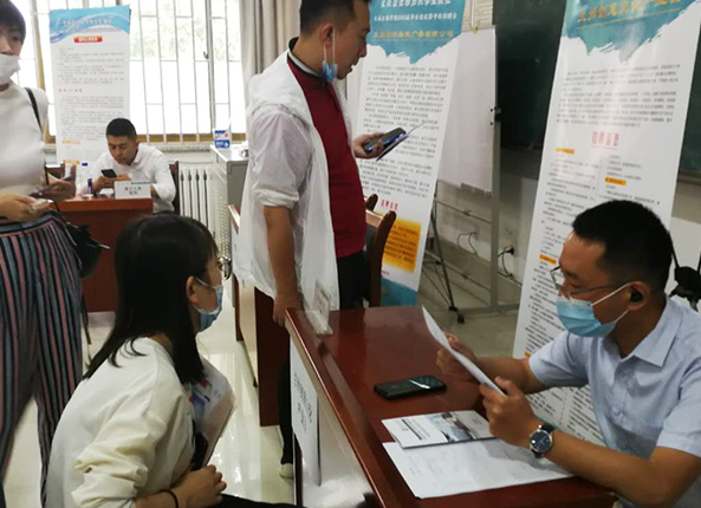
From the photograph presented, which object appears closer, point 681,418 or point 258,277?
point 681,418

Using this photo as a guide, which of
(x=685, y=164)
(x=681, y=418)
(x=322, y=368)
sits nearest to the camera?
(x=681, y=418)

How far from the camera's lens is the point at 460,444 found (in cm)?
106

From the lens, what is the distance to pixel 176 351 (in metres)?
1.16

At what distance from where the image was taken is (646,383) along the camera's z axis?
113 centimetres

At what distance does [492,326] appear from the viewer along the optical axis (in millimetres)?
3792

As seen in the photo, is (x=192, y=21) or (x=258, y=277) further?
(x=192, y=21)

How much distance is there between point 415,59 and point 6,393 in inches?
92.4

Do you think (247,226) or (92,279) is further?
(92,279)

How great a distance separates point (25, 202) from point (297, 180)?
2.24ft

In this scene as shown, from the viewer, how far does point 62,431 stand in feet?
3.46

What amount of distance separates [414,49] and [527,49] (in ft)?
2.14

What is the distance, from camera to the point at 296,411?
1635 mm

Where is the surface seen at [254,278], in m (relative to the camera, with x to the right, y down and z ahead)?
(-0.30, 0.08, 2.11)

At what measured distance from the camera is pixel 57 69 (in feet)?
14.6

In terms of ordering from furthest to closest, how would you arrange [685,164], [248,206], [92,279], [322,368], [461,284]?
[461,284] > [92,279] > [685,164] > [248,206] > [322,368]

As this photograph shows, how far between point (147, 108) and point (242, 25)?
1004mm

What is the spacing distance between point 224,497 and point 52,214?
0.92m

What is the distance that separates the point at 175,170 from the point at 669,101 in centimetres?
316

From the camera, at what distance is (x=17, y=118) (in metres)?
1.73

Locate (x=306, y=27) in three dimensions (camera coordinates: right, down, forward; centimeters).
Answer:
(-12, -63, 189)

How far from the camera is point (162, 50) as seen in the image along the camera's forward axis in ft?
17.5

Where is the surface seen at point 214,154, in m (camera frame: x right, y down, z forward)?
(-0.97, -0.71, 4.86)
